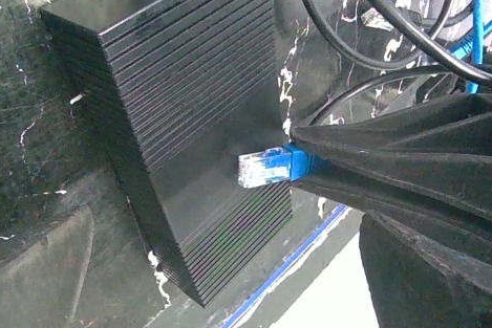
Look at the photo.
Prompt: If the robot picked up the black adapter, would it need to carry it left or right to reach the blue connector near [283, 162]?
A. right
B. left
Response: A

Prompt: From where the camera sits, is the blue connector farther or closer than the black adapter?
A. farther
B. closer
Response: A

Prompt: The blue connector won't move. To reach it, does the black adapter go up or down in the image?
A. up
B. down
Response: B

